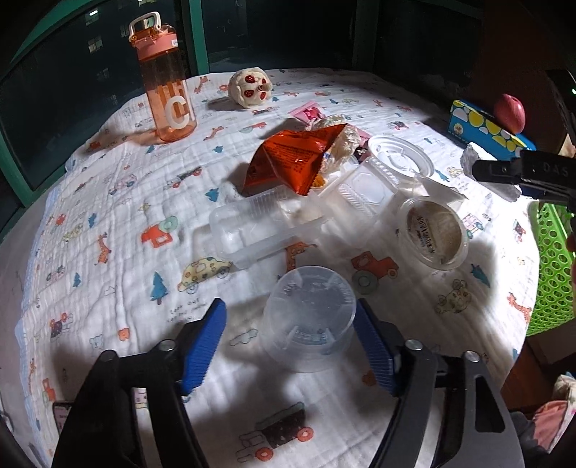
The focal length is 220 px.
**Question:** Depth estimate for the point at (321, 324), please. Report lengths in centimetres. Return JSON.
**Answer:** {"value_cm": 10}

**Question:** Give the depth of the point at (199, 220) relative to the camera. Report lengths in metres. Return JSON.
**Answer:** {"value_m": 0.20}

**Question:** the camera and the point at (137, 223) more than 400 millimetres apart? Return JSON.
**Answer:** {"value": false}

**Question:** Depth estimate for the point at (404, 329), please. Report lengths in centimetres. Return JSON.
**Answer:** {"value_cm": 14}

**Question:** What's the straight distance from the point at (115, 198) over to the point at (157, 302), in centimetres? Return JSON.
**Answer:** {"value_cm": 19}

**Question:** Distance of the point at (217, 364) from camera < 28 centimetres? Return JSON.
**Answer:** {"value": true}

